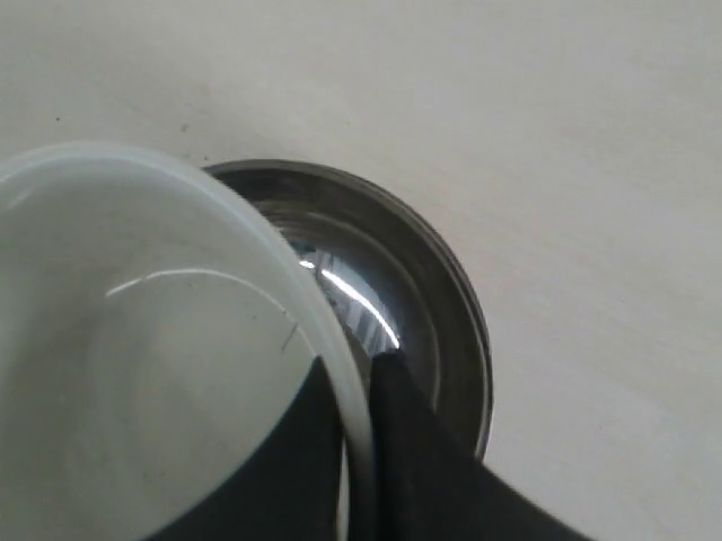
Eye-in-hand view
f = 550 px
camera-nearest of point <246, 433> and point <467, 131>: point <246, 433>
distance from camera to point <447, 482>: 2.8 in
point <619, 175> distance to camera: 8.8 in
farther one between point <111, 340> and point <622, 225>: point <622, 225>
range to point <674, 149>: 8.7 in
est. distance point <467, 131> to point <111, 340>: 6.2 in
